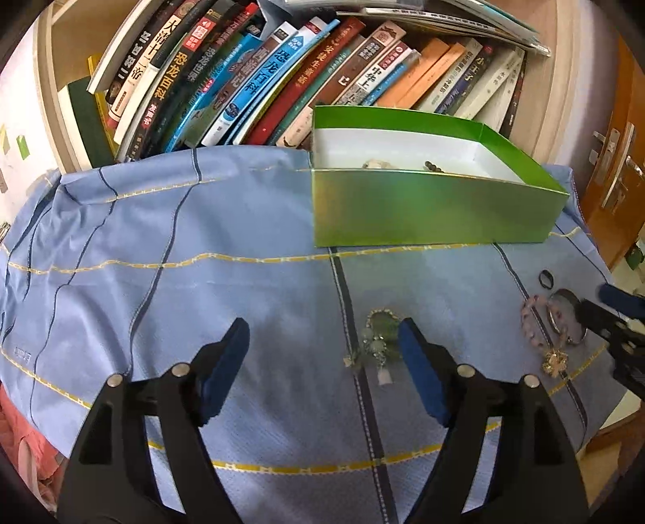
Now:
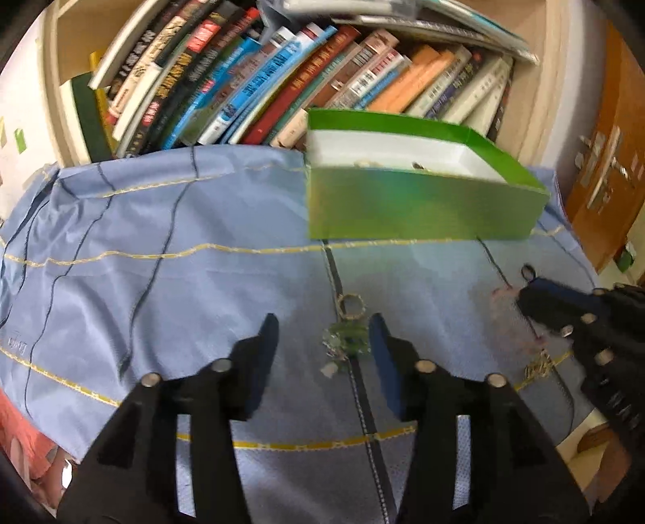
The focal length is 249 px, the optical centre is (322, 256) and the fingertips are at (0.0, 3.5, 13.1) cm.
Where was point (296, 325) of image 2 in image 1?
[301, 340]
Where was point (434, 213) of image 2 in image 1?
[448, 216]
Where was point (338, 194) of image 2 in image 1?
[346, 197]
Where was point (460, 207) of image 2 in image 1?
[475, 209]
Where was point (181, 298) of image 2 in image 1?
[181, 310]
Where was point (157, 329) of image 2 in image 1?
[157, 343]
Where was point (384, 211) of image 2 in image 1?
[395, 215]
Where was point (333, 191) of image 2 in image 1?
[340, 194]
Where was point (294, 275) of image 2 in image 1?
[300, 287]
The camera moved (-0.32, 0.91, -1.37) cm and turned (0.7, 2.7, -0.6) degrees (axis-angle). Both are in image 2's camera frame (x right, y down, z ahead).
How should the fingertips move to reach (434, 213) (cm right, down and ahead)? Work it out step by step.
Match in image 1: (448, 216)
Lens distortion: too large to triangulate
Depth: about 20.5 cm
Right of the camera: about 10.1 cm
Down from the camera: about -3.9 cm
From the fingertips = (right, down, depth) - fingertips = (10.1, -3.9, 20.5) - (0.0, 3.5, 13.1) = (10.1, -7.4, 7.4) cm
Between the fingers? no
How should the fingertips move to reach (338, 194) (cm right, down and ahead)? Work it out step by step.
Match in image 1: (346, 197)
Lens distortion: small
With the camera's turn undone = (346, 197) rotated by (-0.7, -2.7, 0.6) degrees = (335, 201)
Disparity in y = 201 - 194 = 7 px, too small to triangulate
Depth: about 18.8 cm
Right of the camera = (x - centre x) * depth / focal length = (338 - 322) * 18.8 / 249 = 1.2 cm
Down from the camera = (y - centre y) * depth / focal length = (194 - 256) * 18.8 / 249 = -4.7 cm
From the fingertips = (right, down, depth) - fingertips = (1.2, -4.7, 18.8) - (0.0, 3.5, 13.1) = (1.2, -8.2, 5.7) cm
Between the fingers? no
